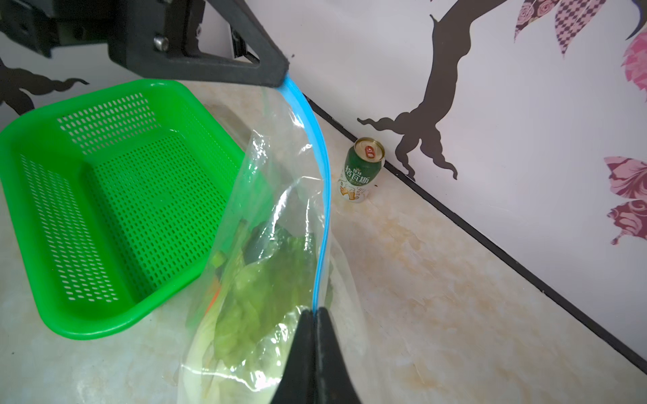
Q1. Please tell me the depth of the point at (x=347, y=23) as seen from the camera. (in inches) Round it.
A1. 18 in

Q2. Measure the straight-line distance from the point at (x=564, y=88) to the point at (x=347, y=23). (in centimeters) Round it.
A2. 37 cm

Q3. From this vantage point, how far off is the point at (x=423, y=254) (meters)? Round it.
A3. 0.42 m

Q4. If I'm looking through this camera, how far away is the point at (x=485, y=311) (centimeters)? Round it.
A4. 38 cm

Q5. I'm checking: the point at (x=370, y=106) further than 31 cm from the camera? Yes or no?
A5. Yes

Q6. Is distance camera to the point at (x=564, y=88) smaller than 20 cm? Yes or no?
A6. No

